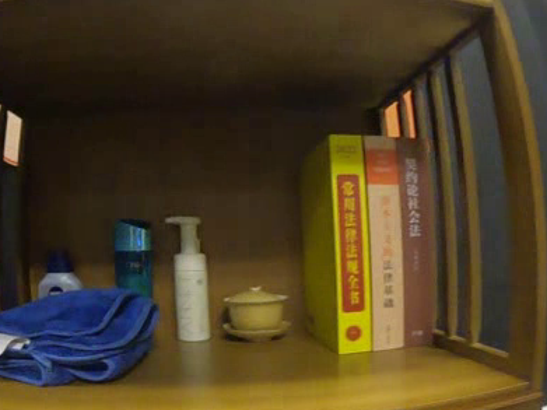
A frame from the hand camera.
### How much is the distance from the folded blue towel at column 62, row 335 to the small lidded cup at column 253, row 308 in meters?
0.288 m

### How far away does the small lidded cup at column 253, row 308 sit from the point where this was shot in meters?
0.630 m

### Point column 258, row 214: how much farther than the folded blue towel at column 62, row 335 in meters?
0.326 m

### So how far away from us is point column 451, row 86 in this picture in meters?
0.509 m

### what depth is point column 154, row 196 at
Report lengths in meters.
0.726 m

